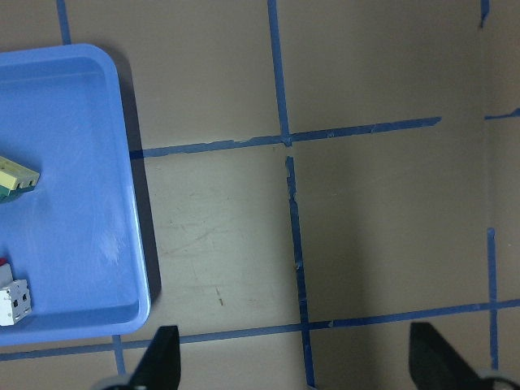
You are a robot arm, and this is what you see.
Projected onto the approach axis, the distance from the fingertips to the blue tray at pixel [71, 236] comes to 295 mm.
With respect to the gripper tips, the lateral displacement of the blue tray at pixel [71, 236] is 247 mm to the left.
